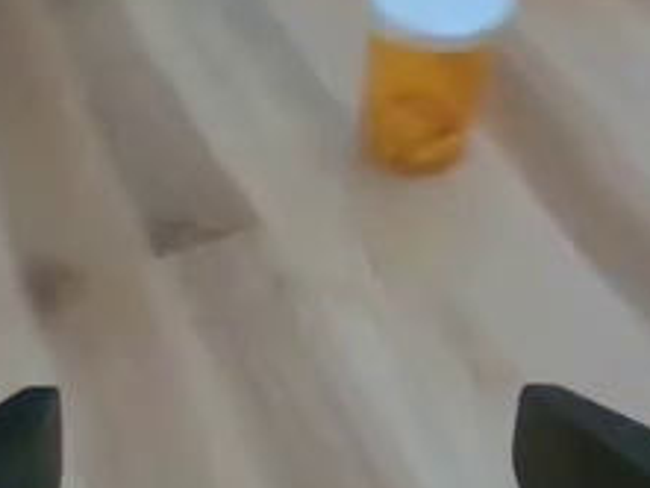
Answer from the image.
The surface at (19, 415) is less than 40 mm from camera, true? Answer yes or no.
No
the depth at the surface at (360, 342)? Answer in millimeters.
300 mm
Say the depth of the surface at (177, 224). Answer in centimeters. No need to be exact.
32 cm
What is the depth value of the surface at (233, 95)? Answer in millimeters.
367 mm
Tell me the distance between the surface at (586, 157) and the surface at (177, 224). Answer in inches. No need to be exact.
6 in
